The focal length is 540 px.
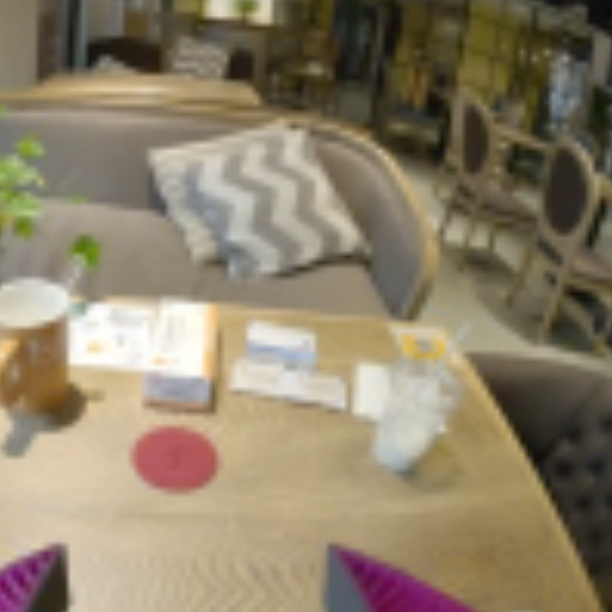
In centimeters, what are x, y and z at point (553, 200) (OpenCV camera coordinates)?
(126.0, -53.5, 246.9)

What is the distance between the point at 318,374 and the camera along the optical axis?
2.369 ft

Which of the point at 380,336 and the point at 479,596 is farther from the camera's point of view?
the point at 380,336

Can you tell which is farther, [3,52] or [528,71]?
[528,71]

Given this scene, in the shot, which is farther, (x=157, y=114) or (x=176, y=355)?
(x=157, y=114)

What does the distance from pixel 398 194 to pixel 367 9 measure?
5.261 meters

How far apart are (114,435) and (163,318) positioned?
0.176 meters

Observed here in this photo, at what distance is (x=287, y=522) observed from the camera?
499 mm

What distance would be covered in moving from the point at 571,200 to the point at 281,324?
2079mm

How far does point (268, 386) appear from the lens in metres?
0.670

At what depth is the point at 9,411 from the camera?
525 millimetres

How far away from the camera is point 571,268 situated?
2403 millimetres

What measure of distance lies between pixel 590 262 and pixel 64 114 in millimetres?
2448

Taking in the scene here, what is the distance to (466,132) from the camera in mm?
3042

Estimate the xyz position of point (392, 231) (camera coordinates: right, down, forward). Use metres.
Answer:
(0.241, -0.203, 1.458)

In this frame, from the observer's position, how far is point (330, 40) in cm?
565.4

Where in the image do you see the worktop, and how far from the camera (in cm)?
[126,559], 41.7 cm

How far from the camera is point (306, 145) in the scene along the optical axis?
60.58 inches
